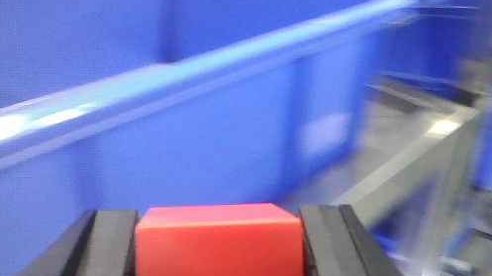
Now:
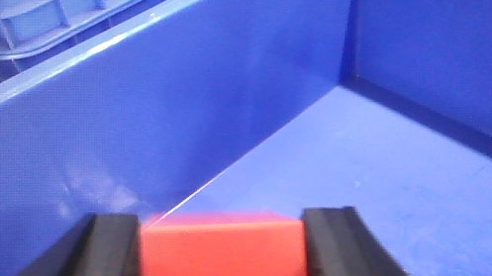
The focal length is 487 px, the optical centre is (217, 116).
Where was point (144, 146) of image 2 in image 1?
[27, 52]
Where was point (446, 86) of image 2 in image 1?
hidden
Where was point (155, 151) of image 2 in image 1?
[35, 60]
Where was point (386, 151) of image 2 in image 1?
hidden
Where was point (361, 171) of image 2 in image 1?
hidden
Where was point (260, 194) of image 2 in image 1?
hidden
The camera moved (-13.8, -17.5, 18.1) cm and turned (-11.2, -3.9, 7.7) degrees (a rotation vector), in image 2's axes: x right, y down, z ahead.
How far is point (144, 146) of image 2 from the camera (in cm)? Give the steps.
Match in image 1: (27, 52)
Lens distortion: small
Without the rotation = (27, 52) rotated by (11.2, 3.9, -7.7) degrees = (44, -21)
Parallax in y = -21 - 146 = -167 px
Pixels from centre = -21 - 116 = -137 px
Depth = (focal length * move down - pixels from centre * move ahead) / parallax = (487 * (-17.5) - (-137) * 18.1) / (-167) = (-8522.5 - (-2479.7)) / (-167) = -6042.8 / (-167) = 36.2 cm
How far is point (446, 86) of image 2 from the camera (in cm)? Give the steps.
Match in image 1: hidden, so can't triangulate
Depth ≈ 42.8 cm
